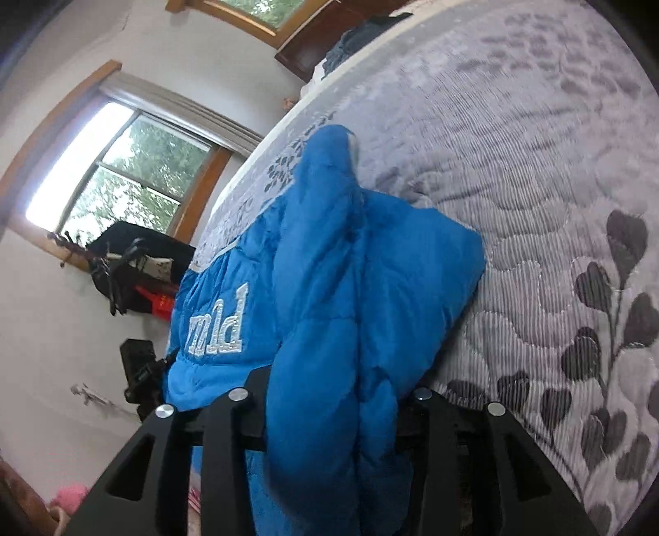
Question: Does the camera see the bedspread near (535, 185) from a shorter distance than the surface at (151, 329)? Reply YES or NO.
Answer: YES.

Question: Does the camera see the dark tripod-like stand near (139, 371) from a shorter distance than the surface at (262, 156)? Reply YES or NO.
Answer: YES.

Question: Does the camera see the surface at (258, 124) from a shorter distance than the surface at (283, 435)? Reply YES or NO.
Answer: NO.

Question: Tell me the distance between the camera and the surface at (529, 318).
Answer: About 2.8 in.

Question: Give me the range from the camera to the surface at (365, 339).
Answer: About 3.3 in.

Question: How far is the surface at (458, 391) from where the picture was taken?
Answer: About 3.3 in.

